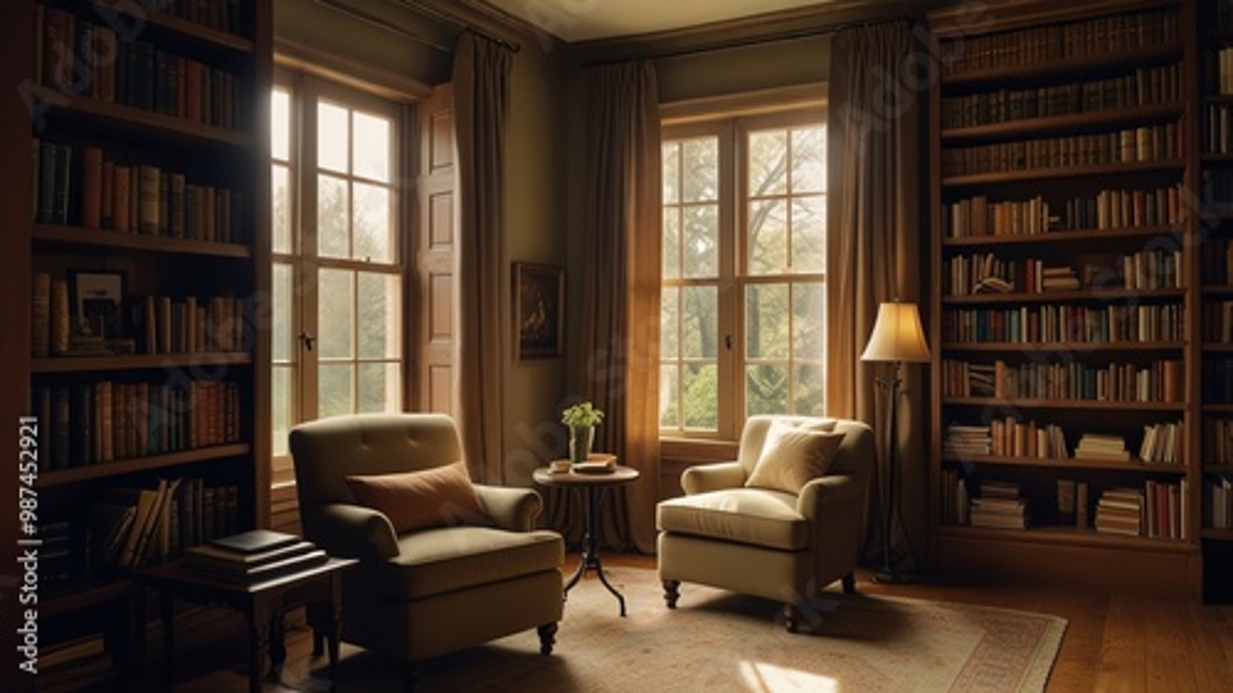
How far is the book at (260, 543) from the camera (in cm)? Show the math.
Endpoints: (215, 547), (294, 535)
Physical span ~ 26.0 cm
Span in the image = sqrt((294 - 215)**2 + (547 - 535)**2) = 80 px
Focal length ~ 960 px
Distance = focal length * physical span / span in the image = 960 * 26.0 / 80 = 312.0 cm
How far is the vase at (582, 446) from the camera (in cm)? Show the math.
Endpoints: (582, 425), (582, 462)
Physical span ~ 16.9 cm
Span in the image = 462 - 425 = 37 px
Distance = focal length * physical span / span in the image = 960 * 16.9 / 37 = 438.5 cm
